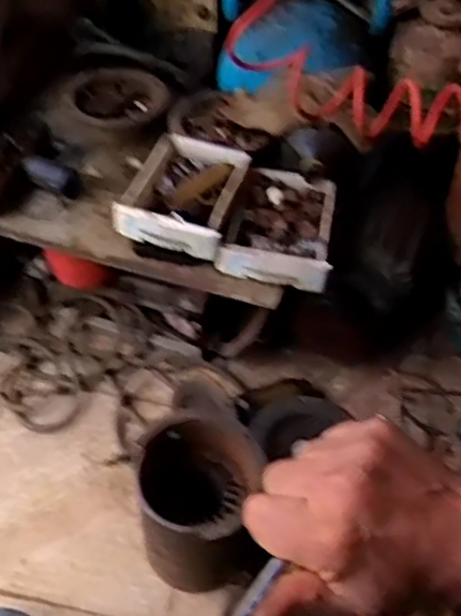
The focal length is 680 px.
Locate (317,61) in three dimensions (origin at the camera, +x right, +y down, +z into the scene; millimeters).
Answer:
(134, -382, 1083)

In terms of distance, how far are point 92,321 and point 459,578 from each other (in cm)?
85.2

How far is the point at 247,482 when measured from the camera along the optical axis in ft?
2.547

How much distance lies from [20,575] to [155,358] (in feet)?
1.238

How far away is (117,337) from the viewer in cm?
108.3

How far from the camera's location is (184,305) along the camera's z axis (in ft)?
3.196

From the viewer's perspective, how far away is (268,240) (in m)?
0.864

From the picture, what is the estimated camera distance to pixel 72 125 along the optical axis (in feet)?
3.526

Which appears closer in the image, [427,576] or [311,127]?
[427,576]

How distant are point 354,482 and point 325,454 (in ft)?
0.107

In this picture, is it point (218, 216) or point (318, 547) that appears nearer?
point (318, 547)

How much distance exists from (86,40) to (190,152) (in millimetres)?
364

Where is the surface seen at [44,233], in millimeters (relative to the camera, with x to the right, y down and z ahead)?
(-255, -101, 924)

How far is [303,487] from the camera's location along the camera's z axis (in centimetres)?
34.4

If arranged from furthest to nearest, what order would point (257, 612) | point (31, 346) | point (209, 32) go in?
point (209, 32) → point (31, 346) → point (257, 612)

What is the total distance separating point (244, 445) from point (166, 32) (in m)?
1.046

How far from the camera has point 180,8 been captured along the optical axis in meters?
1.439

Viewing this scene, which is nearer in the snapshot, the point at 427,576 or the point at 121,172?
the point at 427,576

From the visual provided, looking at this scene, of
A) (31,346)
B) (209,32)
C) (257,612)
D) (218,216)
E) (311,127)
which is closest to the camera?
(257,612)

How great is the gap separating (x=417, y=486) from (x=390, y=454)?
0.020 meters

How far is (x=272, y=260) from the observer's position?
855 mm

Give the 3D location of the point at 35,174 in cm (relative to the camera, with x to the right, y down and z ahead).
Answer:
(-27.7, -18.9, 95.9)

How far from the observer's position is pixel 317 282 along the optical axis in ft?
2.800
